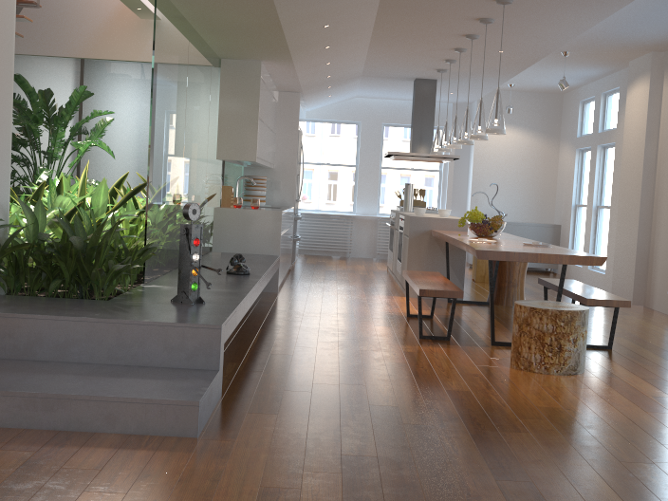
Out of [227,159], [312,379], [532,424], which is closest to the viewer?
[532,424]

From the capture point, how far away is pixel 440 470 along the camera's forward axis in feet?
10.6

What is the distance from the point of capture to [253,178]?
1002 cm

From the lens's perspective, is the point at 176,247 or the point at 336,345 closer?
the point at 336,345

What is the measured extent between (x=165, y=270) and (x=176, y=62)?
1509mm

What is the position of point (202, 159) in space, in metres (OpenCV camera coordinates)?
(-1.17, -0.81, 7.50)

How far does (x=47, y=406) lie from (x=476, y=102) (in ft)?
33.8

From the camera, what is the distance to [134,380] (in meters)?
3.76

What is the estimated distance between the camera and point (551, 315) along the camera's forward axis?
5.10 m

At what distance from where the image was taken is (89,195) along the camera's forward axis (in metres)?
5.97

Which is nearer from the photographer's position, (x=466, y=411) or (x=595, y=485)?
(x=595, y=485)

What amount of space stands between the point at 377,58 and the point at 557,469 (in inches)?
262

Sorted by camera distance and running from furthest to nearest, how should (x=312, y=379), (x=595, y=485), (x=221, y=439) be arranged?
1. (x=312, y=379)
2. (x=221, y=439)
3. (x=595, y=485)

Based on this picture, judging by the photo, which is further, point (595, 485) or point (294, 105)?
point (294, 105)

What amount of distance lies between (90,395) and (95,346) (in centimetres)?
61

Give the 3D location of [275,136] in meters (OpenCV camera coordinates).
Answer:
(-0.74, -1.45, 10.65)

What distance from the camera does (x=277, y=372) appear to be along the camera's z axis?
477 cm

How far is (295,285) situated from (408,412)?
5143 millimetres

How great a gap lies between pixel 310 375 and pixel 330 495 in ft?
6.10

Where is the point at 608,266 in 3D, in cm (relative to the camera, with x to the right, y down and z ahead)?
(336, 19, 1024)

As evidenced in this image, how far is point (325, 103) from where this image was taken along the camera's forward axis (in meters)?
12.9

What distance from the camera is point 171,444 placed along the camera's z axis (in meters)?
3.36

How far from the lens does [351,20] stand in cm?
693
